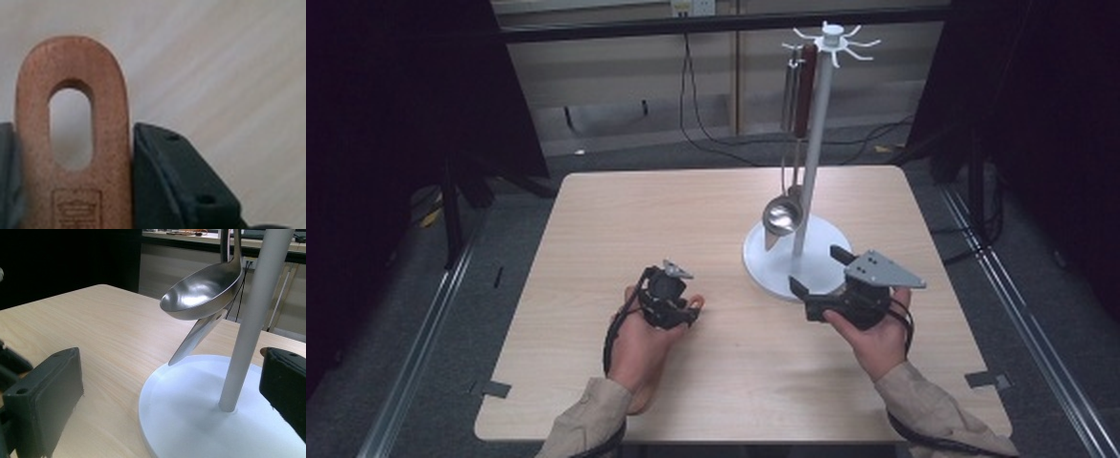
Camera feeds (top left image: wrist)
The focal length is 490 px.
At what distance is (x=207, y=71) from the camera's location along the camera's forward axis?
16.7 centimetres

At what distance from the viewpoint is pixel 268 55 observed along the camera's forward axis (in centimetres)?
17.5

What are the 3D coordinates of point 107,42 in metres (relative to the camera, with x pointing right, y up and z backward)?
(-0.015, 0.024, -0.163)

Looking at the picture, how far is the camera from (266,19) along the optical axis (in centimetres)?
18.0

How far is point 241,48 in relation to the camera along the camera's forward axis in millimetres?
173

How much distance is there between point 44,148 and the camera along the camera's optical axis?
90mm

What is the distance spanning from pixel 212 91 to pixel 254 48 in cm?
2.2

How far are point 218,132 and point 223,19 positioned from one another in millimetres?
40

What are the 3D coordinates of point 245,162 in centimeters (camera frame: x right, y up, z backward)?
(2.6, -1.4, -15.9)

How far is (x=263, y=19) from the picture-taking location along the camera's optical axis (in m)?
0.180

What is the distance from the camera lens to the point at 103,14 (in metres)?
0.166

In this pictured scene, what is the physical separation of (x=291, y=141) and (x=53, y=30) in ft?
0.267

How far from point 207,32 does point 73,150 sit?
6.1 cm

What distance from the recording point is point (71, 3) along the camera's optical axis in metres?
0.164

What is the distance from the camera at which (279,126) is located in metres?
0.166

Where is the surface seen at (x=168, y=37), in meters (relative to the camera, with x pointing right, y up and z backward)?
(0.004, 0.025, -0.169)
